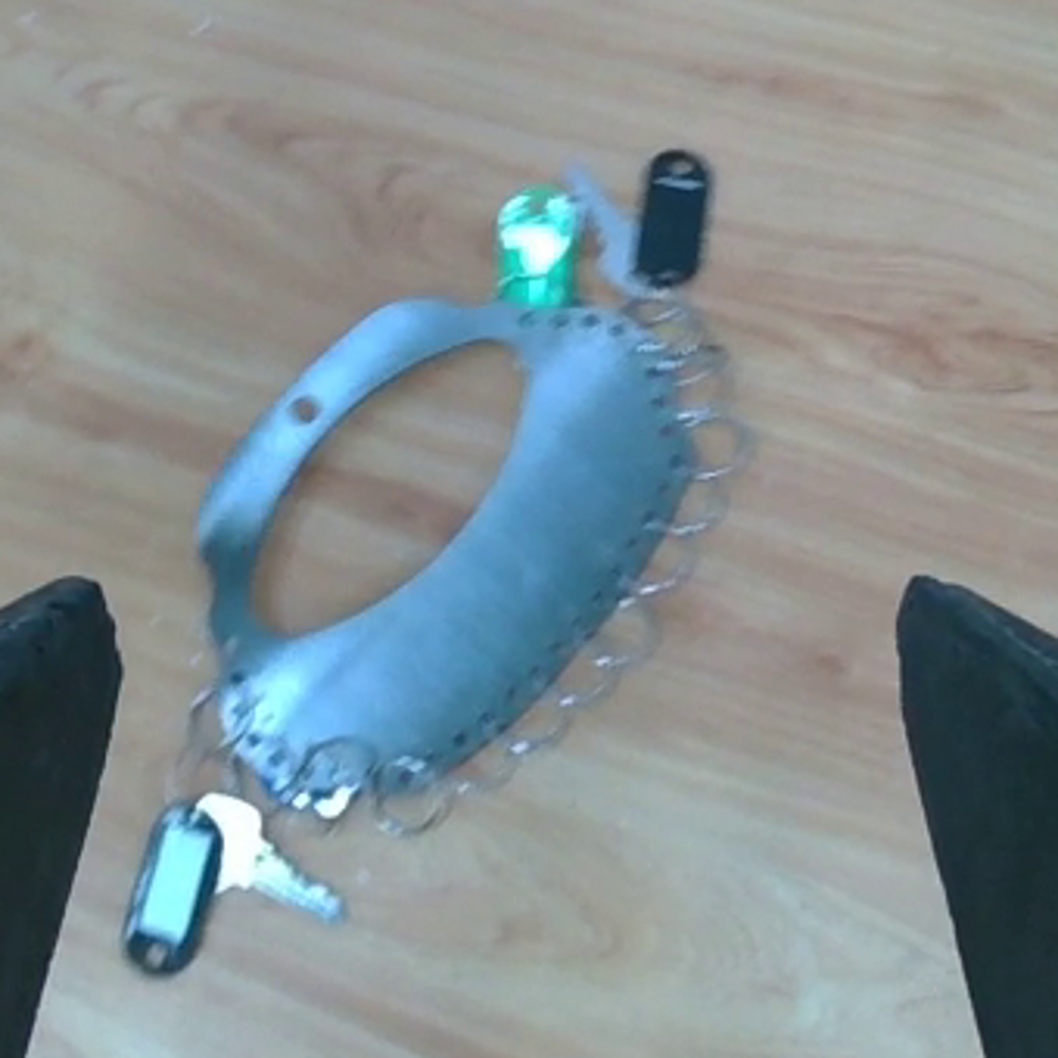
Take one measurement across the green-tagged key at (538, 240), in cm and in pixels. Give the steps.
Actual size ≈ 3.8 cm
Opposite edges: (538, 188), (538, 306)
Size in pixels = 306 - 188 = 118 px
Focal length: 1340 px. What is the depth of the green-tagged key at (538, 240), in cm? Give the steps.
Depth = focal length × actual size / size in pixels = 1340 × 3.8 / 118 = 43.2 cm
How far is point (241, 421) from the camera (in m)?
0.424
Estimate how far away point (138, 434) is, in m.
0.426
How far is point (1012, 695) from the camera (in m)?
0.115
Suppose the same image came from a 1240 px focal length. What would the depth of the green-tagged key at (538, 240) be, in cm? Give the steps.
Depth = focal length × actual size / size in pixels = 1240 × 3.8 / 118 = 39.9 cm
